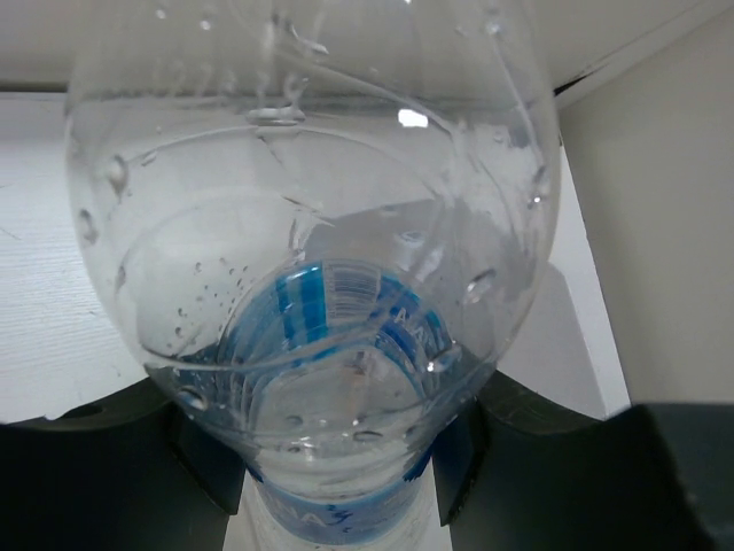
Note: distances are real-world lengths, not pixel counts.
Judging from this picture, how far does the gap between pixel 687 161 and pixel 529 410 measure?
2.445 ft

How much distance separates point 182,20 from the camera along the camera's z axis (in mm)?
376

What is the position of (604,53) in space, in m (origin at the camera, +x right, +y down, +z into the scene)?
(0.354, -0.325, 0.639)

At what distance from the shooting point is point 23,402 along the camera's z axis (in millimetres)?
365

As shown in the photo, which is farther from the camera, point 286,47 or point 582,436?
point 286,47

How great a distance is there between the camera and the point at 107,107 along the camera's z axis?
0.41 m

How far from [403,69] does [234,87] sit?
6.78 inches

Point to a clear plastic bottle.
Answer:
[310,230]

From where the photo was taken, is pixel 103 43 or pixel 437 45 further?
pixel 437 45

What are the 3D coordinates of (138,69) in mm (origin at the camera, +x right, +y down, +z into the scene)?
(-197, -188, 398)

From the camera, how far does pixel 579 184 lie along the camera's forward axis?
788 millimetres

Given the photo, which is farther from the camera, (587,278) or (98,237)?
(587,278)

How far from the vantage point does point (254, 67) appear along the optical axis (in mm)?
411

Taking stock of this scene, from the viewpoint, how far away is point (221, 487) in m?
0.11

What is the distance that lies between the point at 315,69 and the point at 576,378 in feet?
1.84

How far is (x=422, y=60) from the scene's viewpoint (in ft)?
1.53

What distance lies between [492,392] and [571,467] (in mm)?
40

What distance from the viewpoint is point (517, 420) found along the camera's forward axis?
6.8 centimetres
